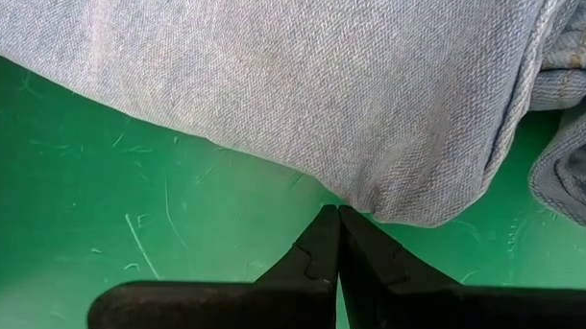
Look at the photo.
Estimate the camera's range to the spot at pixel (96, 235). Answer in cm.
14.9 centimetres
depth of the spot at pixel (440, 194)
Answer in cm.
8.6 centimetres
Along the optical axis, what's the offset from the spot at pixel (354, 259) to the spot at pixel (483, 255) in cm?
3.8 centimetres
Report the point-to-point distance between the spot at pixel (483, 255) and the spot at pixel (216, 273). Answer in cm.
10.8 centimetres
How far is the spot at pixel (216, 273) from me, looking through this camera in cm?
13.6 centimetres
Looking at this photo, what's the depth of the spot at pixel (517, 269) in cm?
11.2 centimetres
camera to the spot at pixel (561, 238) distance pls
Answer in cm.
10.9 centimetres
